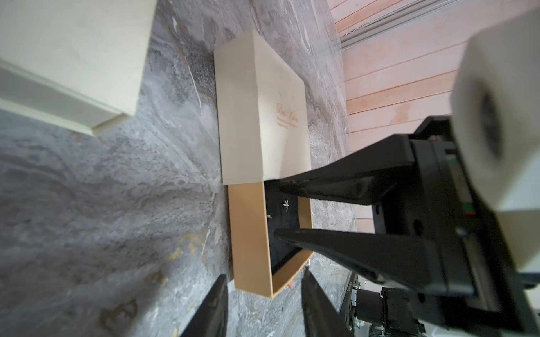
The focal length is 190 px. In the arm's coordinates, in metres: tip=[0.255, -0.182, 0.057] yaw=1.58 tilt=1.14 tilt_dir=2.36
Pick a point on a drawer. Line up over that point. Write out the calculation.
Drawer: pixel (251, 233)
Where the gripper would land: (207, 267)
Error right in the image: about 0.017 m
Error up in the image: about 0.019 m
Image right, in the arm's axes = (cos(yaw), sin(yaw)) = (cos(1.58), sin(1.58)) = (-0.009, 1.000)
Image up, in the arm's axes = (-sin(yaw), cos(yaw)) = (-1.000, -0.009)
Move = error right * image right + error up * image up = 0.017 * (-0.009, 1.000) + 0.019 * (-1.000, -0.009) = (-0.019, 0.017) m
Goal = tip + move = (0.255, -0.182) + (-0.019, 0.017) = (0.236, -0.165) m
Length of the move = sqrt((-0.019)^2 + 0.017^2) = 0.025 m
Lined up before moving (within 0.02 m)? 0.025 >= 0.02, so no
